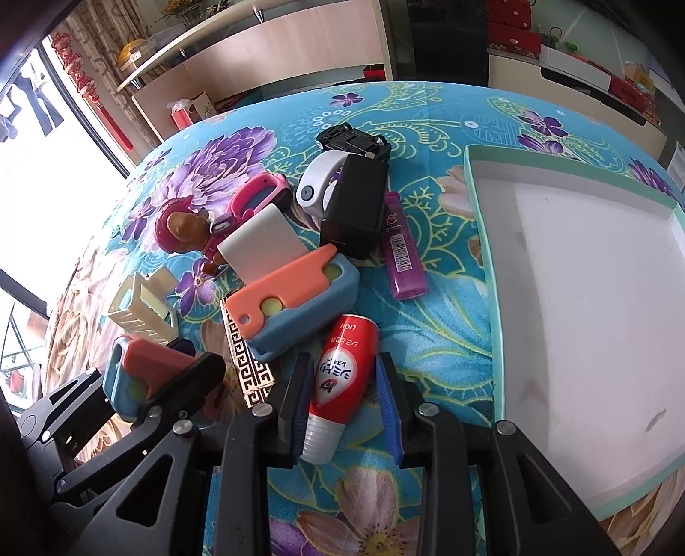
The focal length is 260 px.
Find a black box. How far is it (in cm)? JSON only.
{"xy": [353, 217], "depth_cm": 12.6}
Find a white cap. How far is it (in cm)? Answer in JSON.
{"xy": [322, 437], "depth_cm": 10.5}
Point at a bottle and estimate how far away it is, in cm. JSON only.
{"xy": [405, 271], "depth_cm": 13.9}
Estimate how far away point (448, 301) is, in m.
0.133
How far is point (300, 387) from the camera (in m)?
0.093
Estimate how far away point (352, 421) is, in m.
0.115
